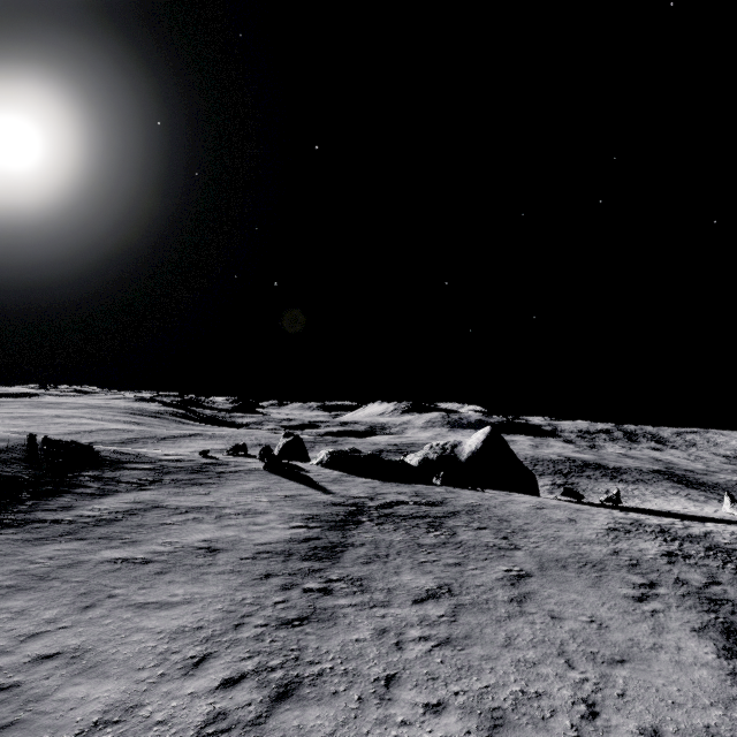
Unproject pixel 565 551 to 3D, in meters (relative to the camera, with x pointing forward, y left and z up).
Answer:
(16.81, -9.01, -8.33)

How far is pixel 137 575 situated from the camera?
1166cm

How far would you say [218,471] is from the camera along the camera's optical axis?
85.3 feet

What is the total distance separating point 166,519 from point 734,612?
21.7 m

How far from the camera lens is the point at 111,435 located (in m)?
75.5

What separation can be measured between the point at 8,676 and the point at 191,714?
394cm

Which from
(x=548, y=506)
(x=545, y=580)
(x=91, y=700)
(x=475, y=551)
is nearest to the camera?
(x=91, y=700)

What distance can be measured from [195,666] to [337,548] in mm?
7604

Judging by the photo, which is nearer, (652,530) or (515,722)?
(515,722)

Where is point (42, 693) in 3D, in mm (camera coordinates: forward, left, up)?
(6934, 6143, -6121)

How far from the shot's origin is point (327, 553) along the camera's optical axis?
14.5 metres

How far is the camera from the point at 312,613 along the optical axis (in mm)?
10320

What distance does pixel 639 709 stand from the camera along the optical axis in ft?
25.0

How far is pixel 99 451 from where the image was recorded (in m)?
26.3

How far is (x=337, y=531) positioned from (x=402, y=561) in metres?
3.79

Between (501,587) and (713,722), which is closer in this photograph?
(713,722)

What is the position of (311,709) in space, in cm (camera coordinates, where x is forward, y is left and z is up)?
(701, 108, -650)

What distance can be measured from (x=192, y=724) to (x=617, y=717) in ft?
26.7

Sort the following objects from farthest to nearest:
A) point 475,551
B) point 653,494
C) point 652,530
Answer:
point 653,494 > point 652,530 > point 475,551

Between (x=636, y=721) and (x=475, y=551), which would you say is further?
(x=475, y=551)

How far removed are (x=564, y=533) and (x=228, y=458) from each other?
1027 inches

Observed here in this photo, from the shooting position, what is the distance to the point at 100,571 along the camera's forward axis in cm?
1169

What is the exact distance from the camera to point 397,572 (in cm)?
1331
